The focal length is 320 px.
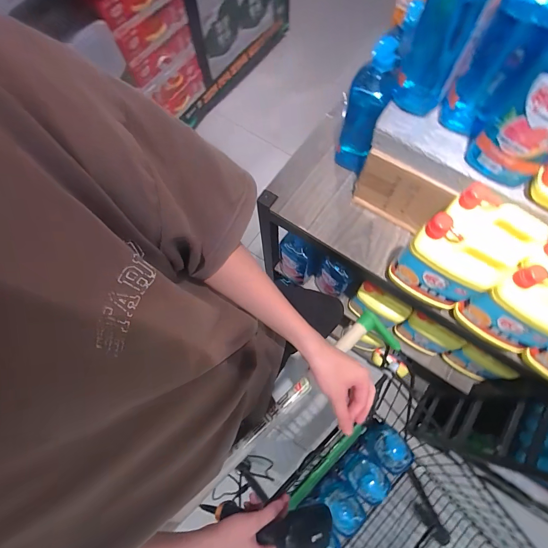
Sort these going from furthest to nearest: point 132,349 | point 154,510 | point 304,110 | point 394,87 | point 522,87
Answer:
point 304,110 > point 394,87 > point 522,87 > point 154,510 > point 132,349

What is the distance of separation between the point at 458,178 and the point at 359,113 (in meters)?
0.23

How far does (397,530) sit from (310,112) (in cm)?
209.6

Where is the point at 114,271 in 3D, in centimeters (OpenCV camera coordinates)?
(-10.7, -0.1, 22.5)

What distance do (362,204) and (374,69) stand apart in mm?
257

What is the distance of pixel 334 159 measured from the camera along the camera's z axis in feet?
2.54

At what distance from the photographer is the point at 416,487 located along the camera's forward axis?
90.8 cm

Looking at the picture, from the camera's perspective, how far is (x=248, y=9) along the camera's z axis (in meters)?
1.68

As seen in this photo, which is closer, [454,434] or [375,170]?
[375,170]

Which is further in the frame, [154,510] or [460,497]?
[460,497]

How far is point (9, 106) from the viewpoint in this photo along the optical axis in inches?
6.05

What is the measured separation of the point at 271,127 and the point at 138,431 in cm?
208.5

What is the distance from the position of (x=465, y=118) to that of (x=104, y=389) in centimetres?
66.7

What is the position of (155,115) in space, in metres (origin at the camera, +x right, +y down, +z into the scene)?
(-0.087, -0.118, 0.252)

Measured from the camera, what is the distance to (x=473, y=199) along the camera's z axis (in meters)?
0.51

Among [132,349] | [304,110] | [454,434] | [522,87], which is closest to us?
[132,349]

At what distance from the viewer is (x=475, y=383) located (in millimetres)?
927

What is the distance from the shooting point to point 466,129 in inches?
22.22

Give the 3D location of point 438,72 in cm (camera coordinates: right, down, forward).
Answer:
(26.9, -32.6, 53.1)

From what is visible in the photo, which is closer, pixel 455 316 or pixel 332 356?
pixel 332 356

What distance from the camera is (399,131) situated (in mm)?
573

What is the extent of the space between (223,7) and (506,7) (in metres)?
1.53

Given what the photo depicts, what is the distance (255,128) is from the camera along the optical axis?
2068 mm
